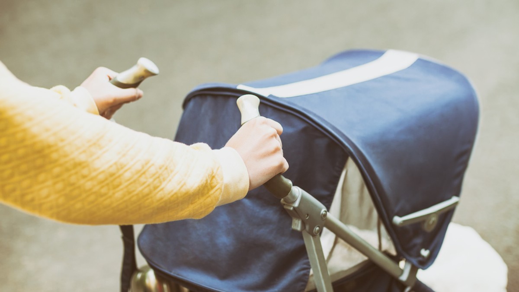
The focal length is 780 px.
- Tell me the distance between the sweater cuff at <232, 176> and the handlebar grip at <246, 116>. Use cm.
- approx. 11.2 cm
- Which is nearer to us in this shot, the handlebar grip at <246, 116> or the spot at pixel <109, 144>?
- the spot at pixel <109, 144>
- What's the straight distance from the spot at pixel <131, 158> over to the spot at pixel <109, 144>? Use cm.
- approx. 3.2 cm
